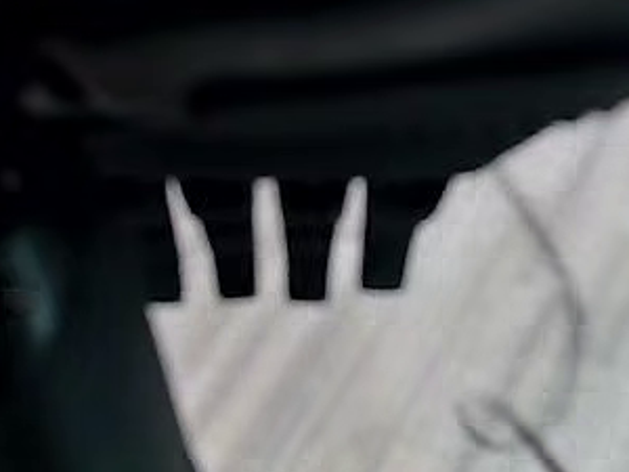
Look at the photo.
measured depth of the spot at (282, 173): 7.0 cm
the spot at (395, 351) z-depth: 75.6 cm
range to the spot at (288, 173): 7.1 cm
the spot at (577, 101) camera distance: 6.1 cm
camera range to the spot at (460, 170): 7.5 cm
